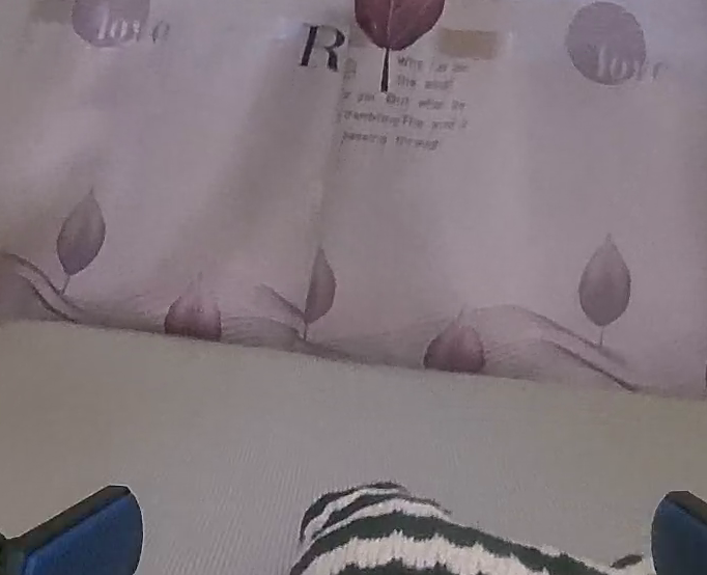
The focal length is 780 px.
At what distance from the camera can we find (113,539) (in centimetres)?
12.0

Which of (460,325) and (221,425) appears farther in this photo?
(460,325)

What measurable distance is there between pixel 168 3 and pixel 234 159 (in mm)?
163

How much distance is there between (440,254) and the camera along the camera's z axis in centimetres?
69.7

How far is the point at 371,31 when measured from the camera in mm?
602

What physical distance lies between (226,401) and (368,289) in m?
0.175

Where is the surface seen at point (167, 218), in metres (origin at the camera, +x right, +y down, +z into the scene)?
(-0.180, -0.067, 0.726)

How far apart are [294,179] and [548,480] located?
1.148 ft

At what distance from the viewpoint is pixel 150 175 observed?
718 mm

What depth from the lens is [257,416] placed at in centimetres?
59.8

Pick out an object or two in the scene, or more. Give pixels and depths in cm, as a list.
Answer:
- table (12,405): 56.6 cm

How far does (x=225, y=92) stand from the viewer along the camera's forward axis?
0.690 meters

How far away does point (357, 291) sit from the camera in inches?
28.14

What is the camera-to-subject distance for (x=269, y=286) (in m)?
0.732

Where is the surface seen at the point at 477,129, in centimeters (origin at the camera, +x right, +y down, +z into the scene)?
(10.7, -13.8, 65.5)

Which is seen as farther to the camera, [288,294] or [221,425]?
[288,294]

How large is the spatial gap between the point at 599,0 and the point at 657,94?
10.4cm
